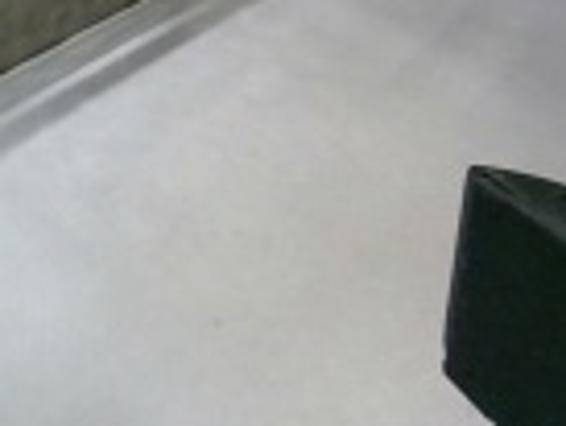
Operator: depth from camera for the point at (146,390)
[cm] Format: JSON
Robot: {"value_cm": 19.3}
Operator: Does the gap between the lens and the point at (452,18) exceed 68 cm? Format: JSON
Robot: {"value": false}
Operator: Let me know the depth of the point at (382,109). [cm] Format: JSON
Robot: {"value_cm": 30.5}
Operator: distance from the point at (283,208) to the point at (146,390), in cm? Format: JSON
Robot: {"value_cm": 7.7}
